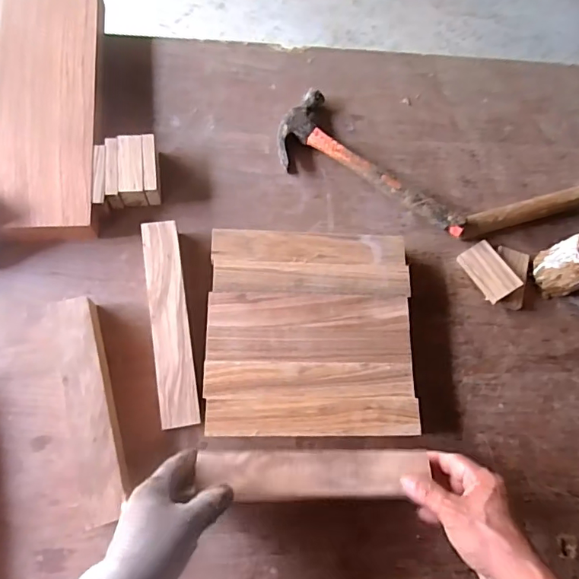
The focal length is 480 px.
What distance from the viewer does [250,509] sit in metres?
0.561

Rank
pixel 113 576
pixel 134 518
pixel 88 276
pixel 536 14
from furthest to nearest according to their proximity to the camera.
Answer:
pixel 536 14
pixel 88 276
pixel 134 518
pixel 113 576

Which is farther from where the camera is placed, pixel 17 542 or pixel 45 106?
pixel 45 106

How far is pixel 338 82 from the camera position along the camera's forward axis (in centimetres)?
72.7

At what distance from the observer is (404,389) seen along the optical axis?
58.0 centimetres

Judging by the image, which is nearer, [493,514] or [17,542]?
[493,514]

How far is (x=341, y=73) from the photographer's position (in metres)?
0.731

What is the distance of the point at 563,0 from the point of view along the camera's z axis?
172.8 centimetres

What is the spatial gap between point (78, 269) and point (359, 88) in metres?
0.482

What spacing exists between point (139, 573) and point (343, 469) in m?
0.225

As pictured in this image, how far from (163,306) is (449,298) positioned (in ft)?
1.239

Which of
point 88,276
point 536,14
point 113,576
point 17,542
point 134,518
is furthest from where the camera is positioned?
point 536,14

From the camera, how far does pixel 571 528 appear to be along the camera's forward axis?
23.07 inches

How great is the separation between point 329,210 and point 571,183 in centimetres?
37.2

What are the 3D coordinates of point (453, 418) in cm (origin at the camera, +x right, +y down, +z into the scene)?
(21.0, 16.6, 62.2)

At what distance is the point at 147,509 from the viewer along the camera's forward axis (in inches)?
17.01

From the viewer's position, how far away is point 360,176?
67.6 cm

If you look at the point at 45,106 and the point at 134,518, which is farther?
the point at 45,106

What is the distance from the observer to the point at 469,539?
0.443 m

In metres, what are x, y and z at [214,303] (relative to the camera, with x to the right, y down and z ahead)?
(-0.091, 0.017, 0.590)

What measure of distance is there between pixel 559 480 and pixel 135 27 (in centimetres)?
161.1

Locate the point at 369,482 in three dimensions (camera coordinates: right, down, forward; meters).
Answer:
(0.085, 0.205, 0.513)

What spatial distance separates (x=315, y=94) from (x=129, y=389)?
47.4 cm
